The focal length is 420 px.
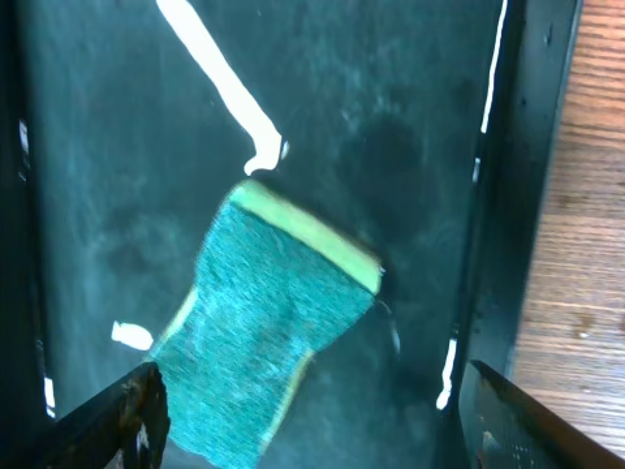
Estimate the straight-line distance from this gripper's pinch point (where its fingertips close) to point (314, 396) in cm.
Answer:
8.1

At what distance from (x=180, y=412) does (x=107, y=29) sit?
0.14 meters

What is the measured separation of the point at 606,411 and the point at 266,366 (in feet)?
0.42

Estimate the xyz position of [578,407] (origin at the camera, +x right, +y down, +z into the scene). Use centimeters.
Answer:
(10.0, 6.5, 15.6)

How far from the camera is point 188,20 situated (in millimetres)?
145

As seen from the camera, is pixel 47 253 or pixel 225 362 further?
pixel 47 253

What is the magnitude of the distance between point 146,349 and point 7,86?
0.12m

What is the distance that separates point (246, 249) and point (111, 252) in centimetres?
7.0

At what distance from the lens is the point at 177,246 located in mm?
165

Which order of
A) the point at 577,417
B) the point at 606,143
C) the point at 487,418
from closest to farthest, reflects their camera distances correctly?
1. the point at 487,418
2. the point at 606,143
3. the point at 577,417

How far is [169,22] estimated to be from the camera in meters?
0.15

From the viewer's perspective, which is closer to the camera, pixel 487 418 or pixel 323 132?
pixel 487 418

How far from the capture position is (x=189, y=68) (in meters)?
0.15

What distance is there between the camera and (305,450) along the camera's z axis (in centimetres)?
17.6

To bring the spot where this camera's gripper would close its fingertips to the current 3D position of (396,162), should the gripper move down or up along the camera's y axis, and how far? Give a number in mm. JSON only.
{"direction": "up", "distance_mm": 59}

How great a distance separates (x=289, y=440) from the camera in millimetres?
177

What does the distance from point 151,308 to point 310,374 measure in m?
0.07

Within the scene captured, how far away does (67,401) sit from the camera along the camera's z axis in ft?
0.63

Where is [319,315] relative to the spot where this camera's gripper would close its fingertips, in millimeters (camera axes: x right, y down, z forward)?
(3, -8, 41)

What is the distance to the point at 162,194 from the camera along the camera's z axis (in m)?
0.16

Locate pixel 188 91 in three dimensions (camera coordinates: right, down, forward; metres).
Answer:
(-0.044, -0.051, 0.151)

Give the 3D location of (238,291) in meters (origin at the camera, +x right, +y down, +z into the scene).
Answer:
(-0.024, 0.018, 0.138)

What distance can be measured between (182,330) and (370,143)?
0.09 metres

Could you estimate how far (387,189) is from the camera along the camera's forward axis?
147mm

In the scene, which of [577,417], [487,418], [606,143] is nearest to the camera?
[487,418]

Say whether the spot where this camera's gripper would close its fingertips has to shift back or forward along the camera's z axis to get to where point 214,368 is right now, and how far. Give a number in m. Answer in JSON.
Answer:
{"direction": "forward", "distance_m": 0.050}

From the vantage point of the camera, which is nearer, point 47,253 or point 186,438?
point 186,438
